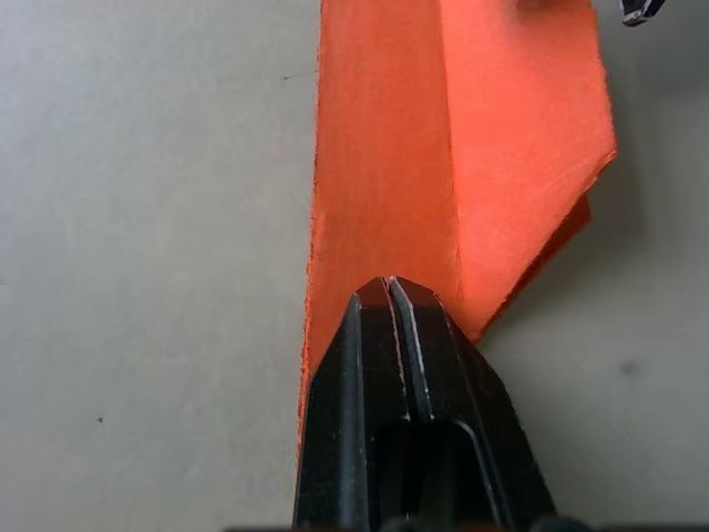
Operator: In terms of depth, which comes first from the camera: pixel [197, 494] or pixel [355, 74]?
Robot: pixel [197, 494]
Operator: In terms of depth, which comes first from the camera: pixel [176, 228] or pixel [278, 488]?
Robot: pixel [278, 488]
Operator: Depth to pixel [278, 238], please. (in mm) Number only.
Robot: 110
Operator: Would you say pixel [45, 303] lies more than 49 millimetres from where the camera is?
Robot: Yes.
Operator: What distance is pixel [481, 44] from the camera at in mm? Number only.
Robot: 120
